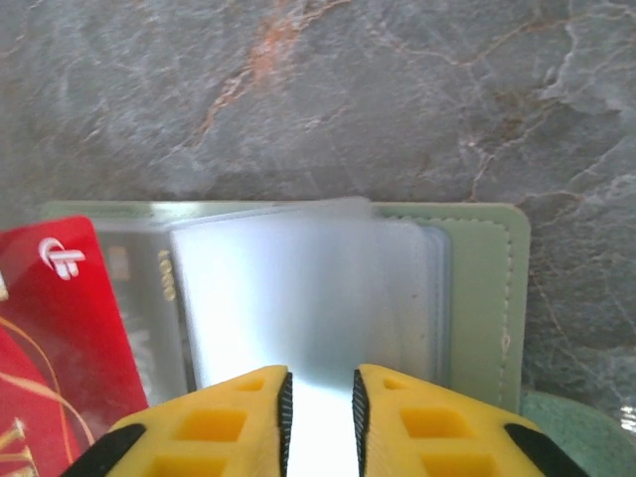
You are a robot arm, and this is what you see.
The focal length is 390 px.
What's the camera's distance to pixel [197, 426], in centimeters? ~7 centimeters.
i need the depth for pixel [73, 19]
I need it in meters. ~0.12 meters.
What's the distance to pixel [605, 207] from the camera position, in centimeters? ~7 centimeters.
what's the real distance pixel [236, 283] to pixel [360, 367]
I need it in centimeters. ~4 centimeters.
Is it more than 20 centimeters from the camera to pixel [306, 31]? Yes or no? No.
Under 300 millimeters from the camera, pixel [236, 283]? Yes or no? Yes.
